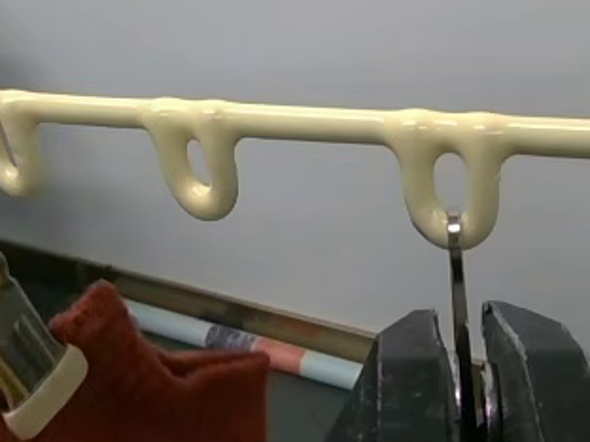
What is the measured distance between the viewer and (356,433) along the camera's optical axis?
0.237 ft

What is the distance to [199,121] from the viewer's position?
13.2cm

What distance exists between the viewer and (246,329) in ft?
4.012

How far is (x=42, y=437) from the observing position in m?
0.149

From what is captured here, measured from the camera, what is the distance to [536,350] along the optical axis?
0.078 metres

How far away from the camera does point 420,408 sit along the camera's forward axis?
7.1 centimetres

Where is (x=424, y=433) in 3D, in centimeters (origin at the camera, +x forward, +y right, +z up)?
(6.8, 1.2, -2.0)

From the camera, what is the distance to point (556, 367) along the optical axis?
7.5 cm

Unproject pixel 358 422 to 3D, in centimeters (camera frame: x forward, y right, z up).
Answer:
(7.3, 0.6, -2.0)

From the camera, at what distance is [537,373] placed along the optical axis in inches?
2.94

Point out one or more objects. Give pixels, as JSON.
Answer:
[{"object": "metal clip", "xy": [456, 267]}]

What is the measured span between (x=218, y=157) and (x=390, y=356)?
64 mm
